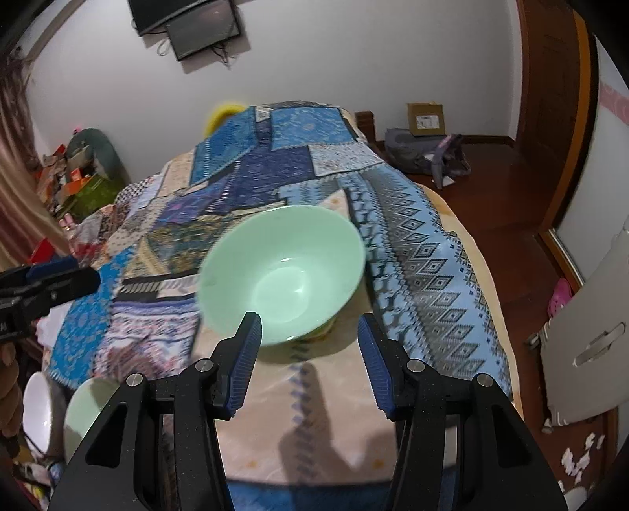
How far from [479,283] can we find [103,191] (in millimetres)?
1913

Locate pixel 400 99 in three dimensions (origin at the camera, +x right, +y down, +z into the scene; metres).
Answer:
(0.585, -1.022, 1.205)

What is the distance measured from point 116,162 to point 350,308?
1.880m

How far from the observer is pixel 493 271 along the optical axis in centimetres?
79.2

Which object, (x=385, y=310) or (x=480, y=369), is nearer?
(x=480, y=369)

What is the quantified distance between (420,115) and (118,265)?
1396 mm

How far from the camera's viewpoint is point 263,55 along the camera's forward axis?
973 mm

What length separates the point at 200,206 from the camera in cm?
43.8

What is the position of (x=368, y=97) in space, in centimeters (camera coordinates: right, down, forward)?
(37.6, -100.2, 120.8)

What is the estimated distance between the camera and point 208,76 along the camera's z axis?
1023mm

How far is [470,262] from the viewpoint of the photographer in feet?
0.551

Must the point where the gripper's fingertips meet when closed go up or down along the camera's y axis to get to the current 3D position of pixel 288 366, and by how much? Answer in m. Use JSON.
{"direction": "down", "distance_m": 0.045}

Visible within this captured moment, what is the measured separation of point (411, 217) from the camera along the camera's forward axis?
211 millimetres

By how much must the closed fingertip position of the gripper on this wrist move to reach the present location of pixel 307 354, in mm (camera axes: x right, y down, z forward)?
(-1, 36, 51)

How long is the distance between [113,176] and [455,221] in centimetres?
192.2

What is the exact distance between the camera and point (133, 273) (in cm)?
28.4

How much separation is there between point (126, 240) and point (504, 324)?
0.773 m

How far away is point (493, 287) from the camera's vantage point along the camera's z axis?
160 millimetres

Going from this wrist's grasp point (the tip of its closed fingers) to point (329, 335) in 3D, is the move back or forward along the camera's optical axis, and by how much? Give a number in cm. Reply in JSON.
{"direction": "forward", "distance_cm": 5.8}

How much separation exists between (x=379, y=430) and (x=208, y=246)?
10.27 inches

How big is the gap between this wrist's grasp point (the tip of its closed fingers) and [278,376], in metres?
0.072

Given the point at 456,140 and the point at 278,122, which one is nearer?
the point at 278,122

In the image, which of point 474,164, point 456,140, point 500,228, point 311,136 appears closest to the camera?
point 311,136

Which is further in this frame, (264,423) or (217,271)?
(217,271)

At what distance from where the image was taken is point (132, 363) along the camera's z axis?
19.8 centimetres

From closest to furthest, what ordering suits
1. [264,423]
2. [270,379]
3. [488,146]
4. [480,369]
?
[480,369] → [264,423] → [270,379] → [488,146]

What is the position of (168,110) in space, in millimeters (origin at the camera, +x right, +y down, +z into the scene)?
(-874, -951, 1129)
